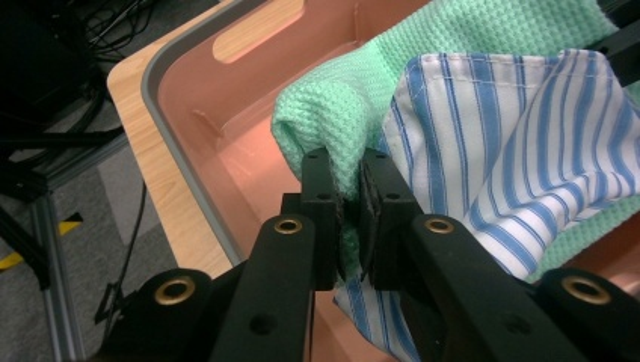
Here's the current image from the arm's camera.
Which of the two, the spot at (382, 282) or the spot at (246, 228), is further from the camera?
The spot at (246, 228).
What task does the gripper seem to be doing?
It seems to be picking up or handling cloths in a bin.
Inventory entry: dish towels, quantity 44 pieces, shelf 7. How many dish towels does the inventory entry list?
44 pieces
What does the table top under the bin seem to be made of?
It seems to be made of wood or a wood-look laminate.
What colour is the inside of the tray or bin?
Salmon pink
how far the blue-and-white striped cotton cloth near (521, 151) from the spot at (612, 33)
In centimetres, please.
3.9 centimetres.
depth check: the spot at (612, 33) vs the spot at (634, 175), which is farther
The spot at (634, 175).
